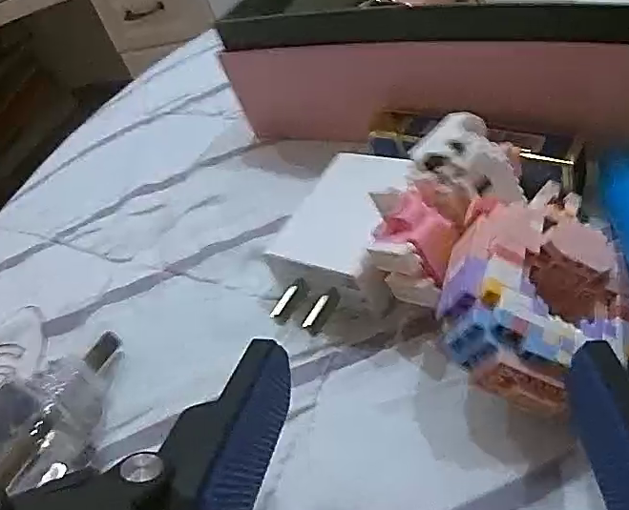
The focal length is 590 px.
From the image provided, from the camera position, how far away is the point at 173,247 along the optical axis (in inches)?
9.03

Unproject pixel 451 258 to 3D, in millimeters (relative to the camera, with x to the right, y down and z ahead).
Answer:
(33, 1, 138)

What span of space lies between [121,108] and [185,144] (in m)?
0.092

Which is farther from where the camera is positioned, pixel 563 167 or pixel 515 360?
pixel 563 167

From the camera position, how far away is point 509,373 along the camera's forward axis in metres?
0.116

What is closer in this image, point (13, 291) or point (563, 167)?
point (563, 167)

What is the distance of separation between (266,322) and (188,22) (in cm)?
100.2

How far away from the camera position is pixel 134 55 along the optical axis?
117.2 cm

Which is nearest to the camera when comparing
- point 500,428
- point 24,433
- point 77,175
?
point 500,428

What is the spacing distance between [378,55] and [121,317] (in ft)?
0.438

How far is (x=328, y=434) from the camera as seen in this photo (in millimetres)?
151

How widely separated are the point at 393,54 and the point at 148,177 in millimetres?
136

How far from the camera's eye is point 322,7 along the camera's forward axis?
0.288m

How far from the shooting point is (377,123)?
217 millimetres

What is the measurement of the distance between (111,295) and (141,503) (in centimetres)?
15.8

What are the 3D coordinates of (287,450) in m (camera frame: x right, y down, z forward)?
(-0.008, 0.052, 0.152)

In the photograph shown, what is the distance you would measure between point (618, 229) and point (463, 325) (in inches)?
2.15

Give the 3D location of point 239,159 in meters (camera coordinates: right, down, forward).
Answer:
(-0.034, -0.041, 0.257)

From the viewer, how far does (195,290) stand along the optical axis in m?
0.208

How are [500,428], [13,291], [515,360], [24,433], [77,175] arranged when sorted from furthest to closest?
[77,175] > [13,291] > [24,433] > [500,428] > [515,360]

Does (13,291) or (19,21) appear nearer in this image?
(13,291)

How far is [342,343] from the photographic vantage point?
0.171 meters

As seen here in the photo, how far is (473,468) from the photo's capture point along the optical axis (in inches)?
5.14
